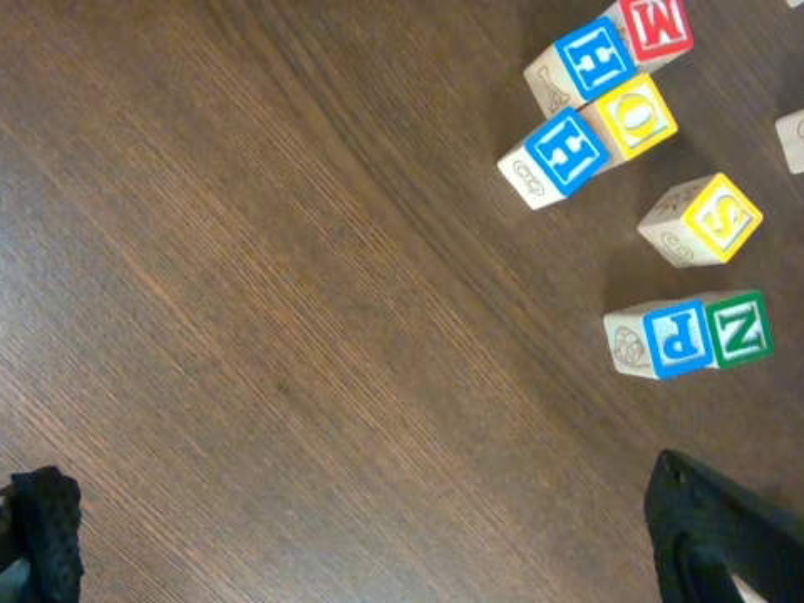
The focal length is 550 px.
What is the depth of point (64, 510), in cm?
8.7
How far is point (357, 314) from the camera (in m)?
0.254
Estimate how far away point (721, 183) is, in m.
0.244
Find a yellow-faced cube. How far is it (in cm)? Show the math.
Position in the image: (704, 218)
Opposite edges: (670, 190), (735, 256)
Apparent span = √((735 − 670)² + (256 − 190)²) = 93 px
Actual span ≈ 4.3 cm
Depth = focal length × actual span ÷ apparent span = 550 × 4.3 ÷ 93 = 25.4 cm
